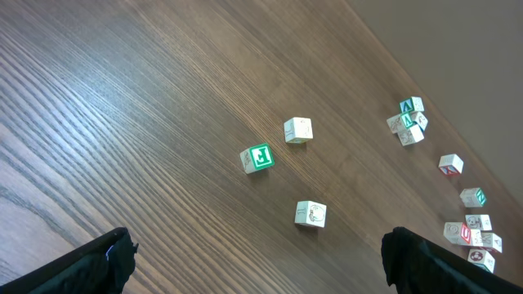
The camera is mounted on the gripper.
Does the width of the plain pale cube at (311, 211) exceed 90 mm?
(A) Yes
(B) No
Answer: B
Work out which of the plain pale cube at (311, 211) and the pale wooden cube at (485, 257) is closer to the camera.
(A) the plain pale cube
(B) the pale wooden cube
Answer: A
